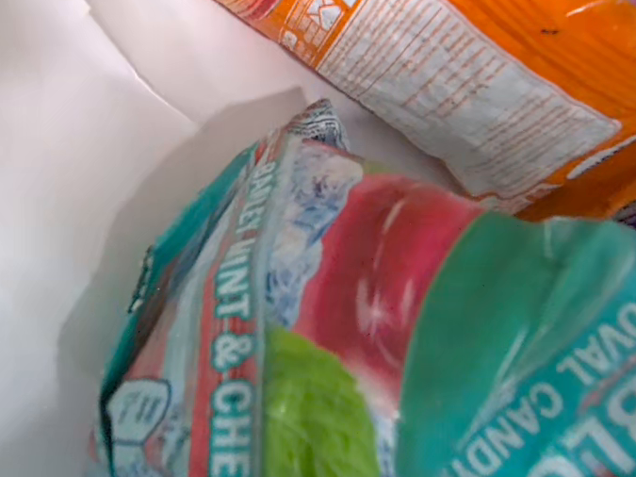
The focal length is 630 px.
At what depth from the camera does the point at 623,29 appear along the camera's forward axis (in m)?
0.136

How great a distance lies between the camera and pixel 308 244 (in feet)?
0.323

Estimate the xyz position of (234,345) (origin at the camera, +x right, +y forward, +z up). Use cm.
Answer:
(-1.2, 9.1, -1.4)

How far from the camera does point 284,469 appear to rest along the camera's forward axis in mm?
80

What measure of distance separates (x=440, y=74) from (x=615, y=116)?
4.1 centimetres

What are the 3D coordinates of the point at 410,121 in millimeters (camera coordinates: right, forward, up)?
(25, 172, 30)

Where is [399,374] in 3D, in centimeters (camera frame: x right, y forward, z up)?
(1.1, 8.6, -1.7)

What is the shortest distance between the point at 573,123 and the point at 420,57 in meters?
0.039

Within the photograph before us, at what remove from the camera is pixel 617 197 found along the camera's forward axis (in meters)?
0.163

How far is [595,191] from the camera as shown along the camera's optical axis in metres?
0.167

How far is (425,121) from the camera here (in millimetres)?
169

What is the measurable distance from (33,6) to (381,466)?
0.128 metres

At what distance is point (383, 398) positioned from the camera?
0.085 m

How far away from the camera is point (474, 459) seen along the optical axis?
0.082 meters

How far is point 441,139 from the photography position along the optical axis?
0.172 meters
